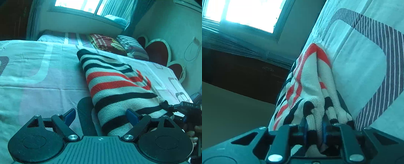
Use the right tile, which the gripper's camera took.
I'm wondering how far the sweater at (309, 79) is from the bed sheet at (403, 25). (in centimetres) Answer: about 11 centimetres
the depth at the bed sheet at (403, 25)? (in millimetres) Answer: about 90 millimetres
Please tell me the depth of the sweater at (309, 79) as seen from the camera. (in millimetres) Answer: about 153 millimetres
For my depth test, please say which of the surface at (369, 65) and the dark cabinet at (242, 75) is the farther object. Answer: the dark cabinet at (242, 75)
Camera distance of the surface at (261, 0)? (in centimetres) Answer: about 164 centimetres
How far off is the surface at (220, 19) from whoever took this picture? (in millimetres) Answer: about 1632 millimetres
